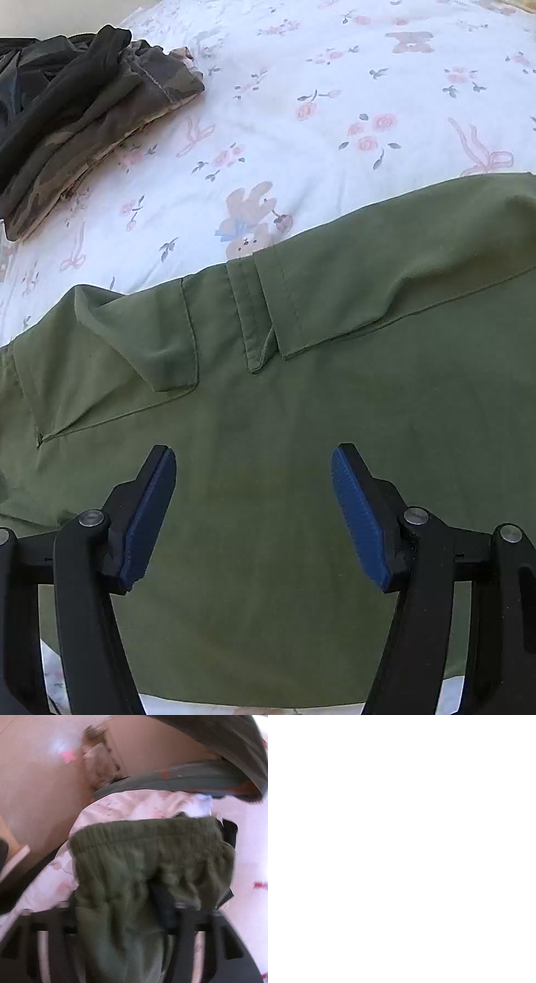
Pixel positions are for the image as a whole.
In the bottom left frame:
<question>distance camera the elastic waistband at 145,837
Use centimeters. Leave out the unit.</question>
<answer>9.8</answer>
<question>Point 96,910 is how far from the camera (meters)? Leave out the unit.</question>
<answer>0.075</answer>
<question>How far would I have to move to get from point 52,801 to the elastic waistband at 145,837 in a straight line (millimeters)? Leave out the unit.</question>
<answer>460</answer>
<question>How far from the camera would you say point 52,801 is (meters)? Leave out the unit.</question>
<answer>0.398</answer>
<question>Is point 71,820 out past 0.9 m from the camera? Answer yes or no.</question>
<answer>no</answer>
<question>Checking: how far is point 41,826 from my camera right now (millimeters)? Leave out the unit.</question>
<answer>373</answer>
